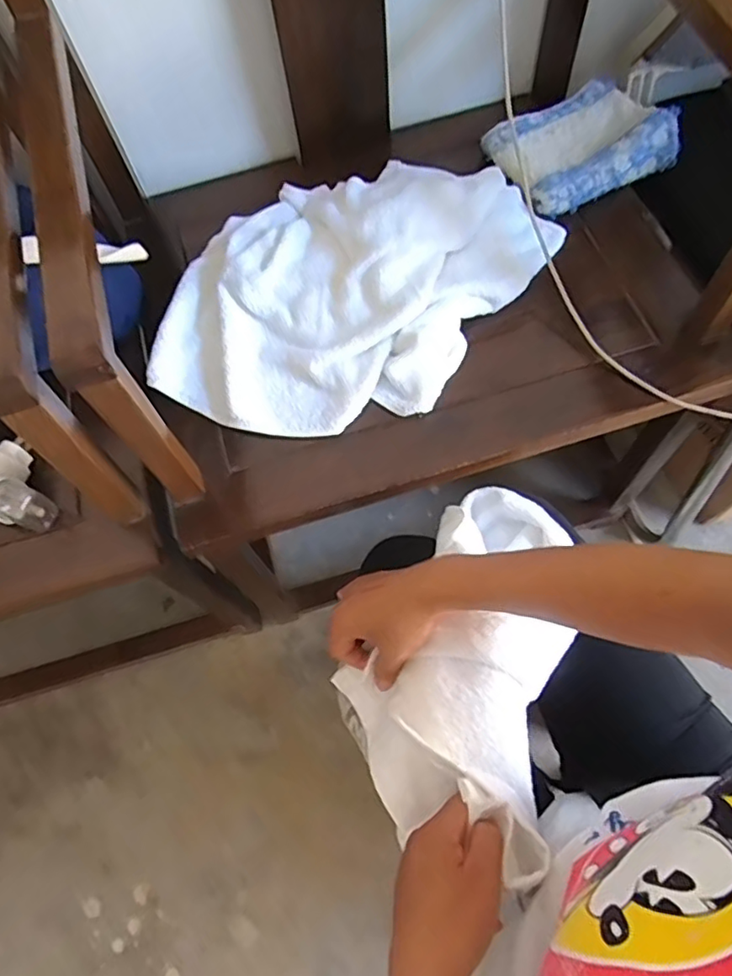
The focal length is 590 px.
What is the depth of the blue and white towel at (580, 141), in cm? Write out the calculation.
Edges: (512, 182), (676, 108)
Real span ≈ 20.8 cm
Apparent span = √((676 − 512)² + (182 − 108)²) = 180 px
Distance from the camera = focal length × real span / apparent span = 590 × 20.8 / 180 = 68.2 cm
